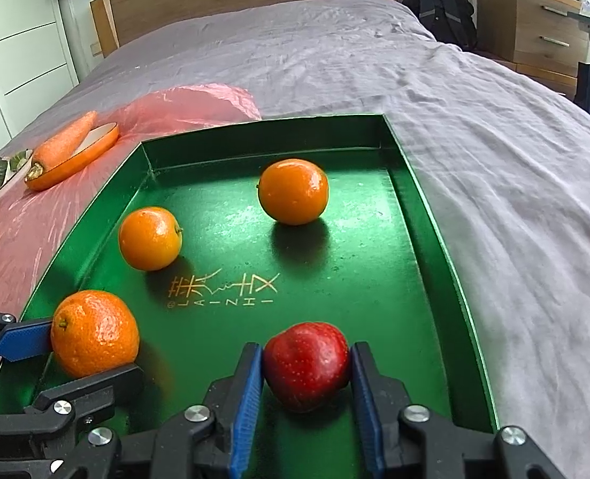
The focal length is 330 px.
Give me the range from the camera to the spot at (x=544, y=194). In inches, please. ~7.2 in.
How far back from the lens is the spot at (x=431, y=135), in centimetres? ~27.3 cm.
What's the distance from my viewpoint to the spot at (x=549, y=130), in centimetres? ~26.4 cm.
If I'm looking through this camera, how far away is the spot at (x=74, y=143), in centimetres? ~42.0 cm.
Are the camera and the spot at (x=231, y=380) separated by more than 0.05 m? Yes.
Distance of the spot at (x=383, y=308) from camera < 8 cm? No.
